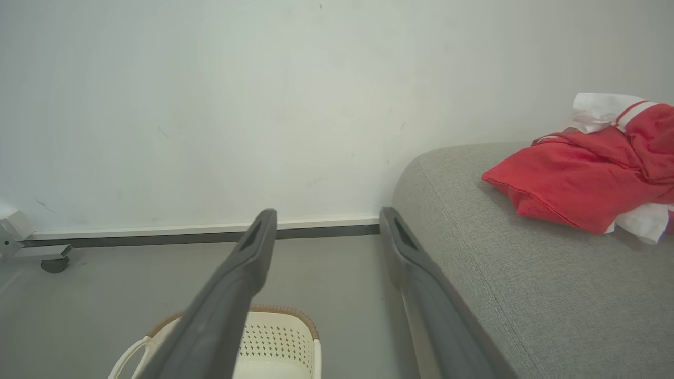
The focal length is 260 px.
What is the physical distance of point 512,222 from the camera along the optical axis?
32.6 centimetres

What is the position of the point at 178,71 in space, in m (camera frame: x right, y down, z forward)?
(-0.349, -0.303, 0.555)

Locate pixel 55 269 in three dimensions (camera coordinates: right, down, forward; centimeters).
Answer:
(-86.8, 18.2, 74.7)

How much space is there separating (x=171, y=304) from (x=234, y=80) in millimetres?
575

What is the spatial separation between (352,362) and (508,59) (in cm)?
72.3

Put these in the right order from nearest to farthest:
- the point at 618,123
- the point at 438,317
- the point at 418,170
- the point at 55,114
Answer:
1. the point at 438,317
2. the point at 618,123
3. the point at 418,170
4. the point at 55,114

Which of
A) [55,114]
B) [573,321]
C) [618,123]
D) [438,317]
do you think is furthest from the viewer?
[55,114]

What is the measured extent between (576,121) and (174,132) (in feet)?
2.562

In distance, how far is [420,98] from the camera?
593 millimetres

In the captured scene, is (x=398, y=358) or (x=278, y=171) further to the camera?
(x=278, y=171)

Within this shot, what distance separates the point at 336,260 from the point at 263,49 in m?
0.548

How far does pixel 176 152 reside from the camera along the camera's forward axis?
66.0 centimetres

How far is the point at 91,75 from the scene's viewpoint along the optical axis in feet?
1.817

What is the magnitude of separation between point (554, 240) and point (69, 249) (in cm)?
117.1

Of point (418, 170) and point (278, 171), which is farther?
point (278, 171)

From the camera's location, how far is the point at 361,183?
2.351 feet

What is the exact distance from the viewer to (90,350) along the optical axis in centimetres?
56.3

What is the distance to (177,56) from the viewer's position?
539 mm

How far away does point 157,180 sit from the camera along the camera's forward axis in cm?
70.4

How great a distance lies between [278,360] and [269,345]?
4.3cm

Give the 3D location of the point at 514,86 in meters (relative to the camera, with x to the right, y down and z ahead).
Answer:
(0.401, -0.281, 0.576)

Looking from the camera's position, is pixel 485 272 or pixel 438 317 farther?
pixel 485 272

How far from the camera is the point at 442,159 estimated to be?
492 mm
